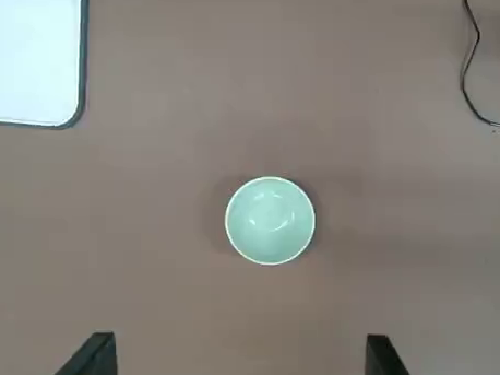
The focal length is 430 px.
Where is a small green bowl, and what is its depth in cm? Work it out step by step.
Location: (271, 222)
Endpoints: (225, 220), (316, 220)
Size in the image = 316 - 225 = 91 px
Physical size ≈ 12.4 cm
Distance = focal length * physical size / size in the image = 430 * 12.4 / 91 = 58.6 cm
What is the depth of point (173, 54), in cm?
58.6
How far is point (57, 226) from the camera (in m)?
0.623
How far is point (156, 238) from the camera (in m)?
0.626
